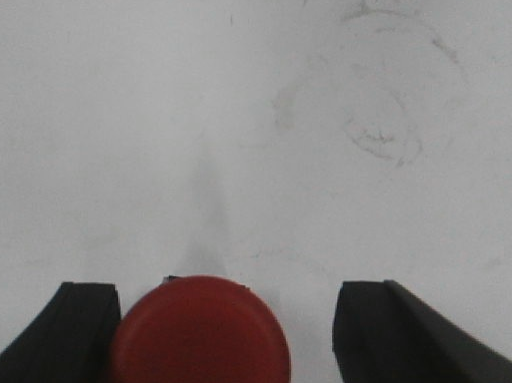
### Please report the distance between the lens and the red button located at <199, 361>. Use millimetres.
100

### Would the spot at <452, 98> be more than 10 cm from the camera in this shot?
Yes.

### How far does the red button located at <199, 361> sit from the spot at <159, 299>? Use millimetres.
15

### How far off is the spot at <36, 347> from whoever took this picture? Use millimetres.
88

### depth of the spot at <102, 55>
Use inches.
7.4

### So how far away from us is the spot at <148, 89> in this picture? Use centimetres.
18.9

